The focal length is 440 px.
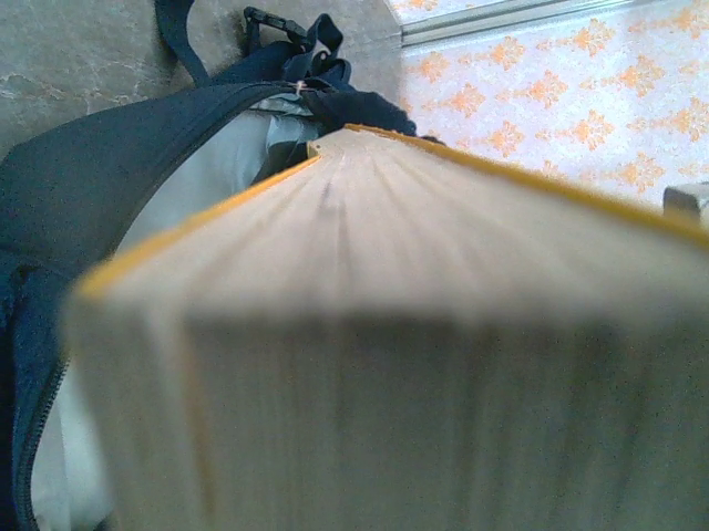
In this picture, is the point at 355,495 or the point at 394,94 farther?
the point at 394,94

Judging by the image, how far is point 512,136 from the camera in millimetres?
693

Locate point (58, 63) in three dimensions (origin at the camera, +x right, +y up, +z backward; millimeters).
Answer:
(-150, 105, -222)

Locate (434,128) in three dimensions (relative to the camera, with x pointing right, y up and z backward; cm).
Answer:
(14.8, 23.8, -74.9)

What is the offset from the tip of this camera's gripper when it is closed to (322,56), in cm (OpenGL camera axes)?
(-2.4, 21.8, -28.4)

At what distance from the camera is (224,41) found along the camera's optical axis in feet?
1.09

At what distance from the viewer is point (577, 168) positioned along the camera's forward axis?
0.65 m

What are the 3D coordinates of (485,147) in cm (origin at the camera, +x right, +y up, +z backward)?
(22.4, 19.5, -71.1)

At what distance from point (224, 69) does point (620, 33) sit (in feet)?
2.00

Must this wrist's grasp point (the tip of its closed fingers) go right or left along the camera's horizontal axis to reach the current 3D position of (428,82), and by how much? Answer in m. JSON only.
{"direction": "right", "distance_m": 0.137}

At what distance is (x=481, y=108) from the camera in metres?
0.72

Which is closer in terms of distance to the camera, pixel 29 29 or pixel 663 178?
pixel 29 29

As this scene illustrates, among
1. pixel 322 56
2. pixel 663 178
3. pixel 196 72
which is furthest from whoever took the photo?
pixel 663 178

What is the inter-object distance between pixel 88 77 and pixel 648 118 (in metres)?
0.69

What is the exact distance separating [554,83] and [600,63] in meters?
0.07

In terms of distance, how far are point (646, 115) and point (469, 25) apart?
0.31 m

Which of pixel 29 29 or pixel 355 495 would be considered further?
pixel 29 29

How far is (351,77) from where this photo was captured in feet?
1.76

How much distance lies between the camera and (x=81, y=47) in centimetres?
23.3

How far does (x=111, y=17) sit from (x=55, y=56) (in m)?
0.05

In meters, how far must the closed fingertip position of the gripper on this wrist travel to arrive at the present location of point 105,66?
0.25

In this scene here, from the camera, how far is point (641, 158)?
2.015ft

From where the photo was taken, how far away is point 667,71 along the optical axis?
0.61 m

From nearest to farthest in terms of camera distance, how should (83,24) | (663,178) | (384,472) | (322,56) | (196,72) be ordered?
1. (384,472)
2. (83,24)
3. (196,72)
4. (322,56)
5. (663,178)

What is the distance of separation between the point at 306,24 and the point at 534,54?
1.403ft

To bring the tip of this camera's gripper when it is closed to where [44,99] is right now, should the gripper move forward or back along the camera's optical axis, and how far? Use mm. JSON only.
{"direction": "forward", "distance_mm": 123}

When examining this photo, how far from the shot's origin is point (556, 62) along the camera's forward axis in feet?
2.20
